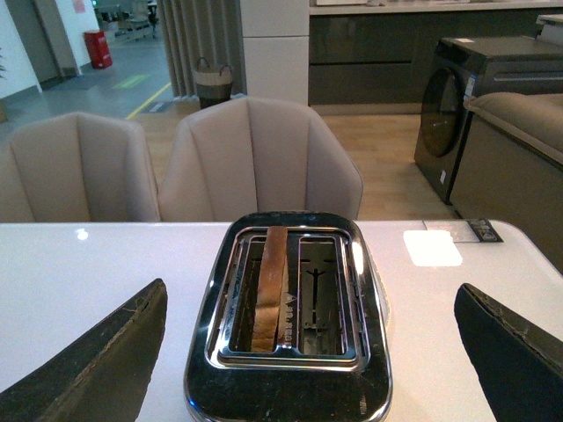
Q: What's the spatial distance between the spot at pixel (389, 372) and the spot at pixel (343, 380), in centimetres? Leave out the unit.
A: 3.4
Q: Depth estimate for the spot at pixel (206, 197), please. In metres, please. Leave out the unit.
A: 0.861
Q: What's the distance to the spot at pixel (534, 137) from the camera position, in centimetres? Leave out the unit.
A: 132.4
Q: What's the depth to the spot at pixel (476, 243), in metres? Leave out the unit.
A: 0.659
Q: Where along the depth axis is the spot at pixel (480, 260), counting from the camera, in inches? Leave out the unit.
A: 24.4
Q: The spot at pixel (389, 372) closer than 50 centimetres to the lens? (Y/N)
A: Y
